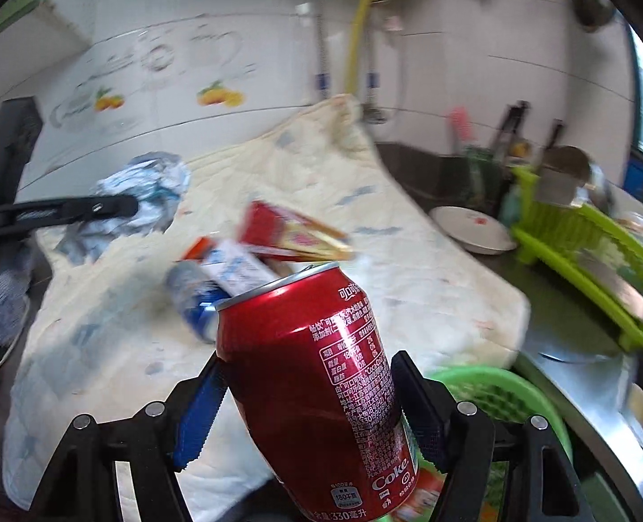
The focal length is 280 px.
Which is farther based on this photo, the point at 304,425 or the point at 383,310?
the point at 383,310

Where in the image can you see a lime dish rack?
(586,244)

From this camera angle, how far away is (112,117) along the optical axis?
37.8 cm

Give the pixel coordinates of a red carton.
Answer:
(292,235)

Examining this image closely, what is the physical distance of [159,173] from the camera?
0.19m

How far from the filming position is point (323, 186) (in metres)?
0.56

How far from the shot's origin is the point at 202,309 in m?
0.26

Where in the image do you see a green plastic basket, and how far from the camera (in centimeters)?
(492,391), 29.6 centimeters

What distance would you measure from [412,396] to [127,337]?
354 mm

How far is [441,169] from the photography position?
65.0 cm

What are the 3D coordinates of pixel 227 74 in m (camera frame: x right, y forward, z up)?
(-0.192, 0.465, 0.408)

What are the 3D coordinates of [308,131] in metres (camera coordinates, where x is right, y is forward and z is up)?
(-0.023, 0.510, 0.262)

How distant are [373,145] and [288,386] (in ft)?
2.52

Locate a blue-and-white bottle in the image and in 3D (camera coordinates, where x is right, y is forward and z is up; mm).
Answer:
(197, 297), at (-130, 266, -36)

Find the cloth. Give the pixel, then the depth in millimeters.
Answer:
(399, 248), 449 millimeters

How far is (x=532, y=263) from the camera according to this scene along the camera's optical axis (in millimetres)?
444

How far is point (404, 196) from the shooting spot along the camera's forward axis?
0.54 meters

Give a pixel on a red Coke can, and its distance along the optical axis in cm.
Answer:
[317, 381], 7.7 cm

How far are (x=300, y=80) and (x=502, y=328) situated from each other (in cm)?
63.9

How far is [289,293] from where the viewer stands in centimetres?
8.7

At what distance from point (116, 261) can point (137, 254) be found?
1.97 inches

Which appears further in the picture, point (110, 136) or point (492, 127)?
point (492, 127)

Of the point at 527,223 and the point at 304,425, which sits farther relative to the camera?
the point at 527,223
